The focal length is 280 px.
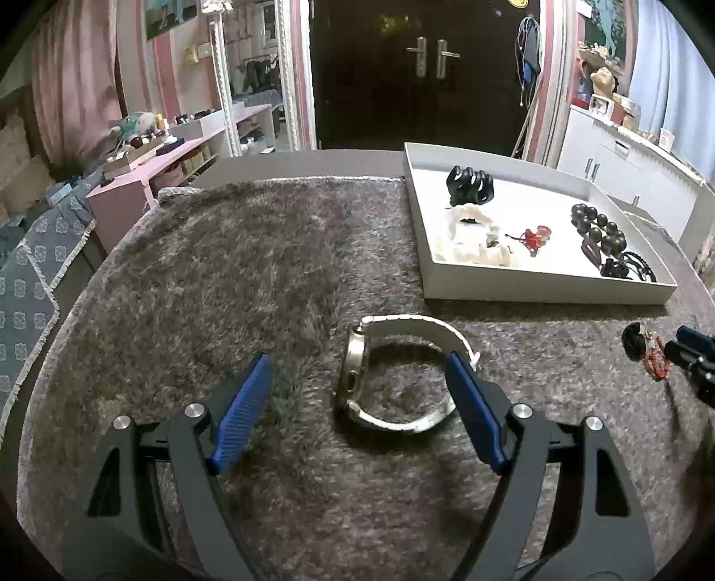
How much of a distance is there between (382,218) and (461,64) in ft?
5.610

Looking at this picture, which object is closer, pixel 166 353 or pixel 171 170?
pixel 166 353

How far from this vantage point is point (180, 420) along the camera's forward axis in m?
0.060

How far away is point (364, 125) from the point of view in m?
1.583

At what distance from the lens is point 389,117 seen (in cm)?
152.8

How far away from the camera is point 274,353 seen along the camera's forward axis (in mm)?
157

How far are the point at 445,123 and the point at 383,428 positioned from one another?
1876mm

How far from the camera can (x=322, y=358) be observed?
0.156 m

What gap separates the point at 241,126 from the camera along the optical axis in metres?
1.607

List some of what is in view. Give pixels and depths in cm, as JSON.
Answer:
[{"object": "metal watch", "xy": [393, 371], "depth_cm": 15.0}, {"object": "white tray", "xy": [536, 293], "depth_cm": 17.4}, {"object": "dark double door", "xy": [429, 58], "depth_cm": 120.3}]

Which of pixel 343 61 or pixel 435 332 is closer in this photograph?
pixel 435 332

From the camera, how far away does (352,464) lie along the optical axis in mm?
114

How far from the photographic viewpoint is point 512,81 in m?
1.196

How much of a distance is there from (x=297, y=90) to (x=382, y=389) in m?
1.558

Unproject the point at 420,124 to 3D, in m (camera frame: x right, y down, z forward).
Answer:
(0.403, -1.051, 1.537)

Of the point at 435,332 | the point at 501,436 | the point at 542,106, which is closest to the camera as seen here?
the point at 501,436

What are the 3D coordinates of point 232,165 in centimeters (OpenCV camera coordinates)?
(-21.0, -20.2, 39.5)

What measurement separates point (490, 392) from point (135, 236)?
36.8 cm
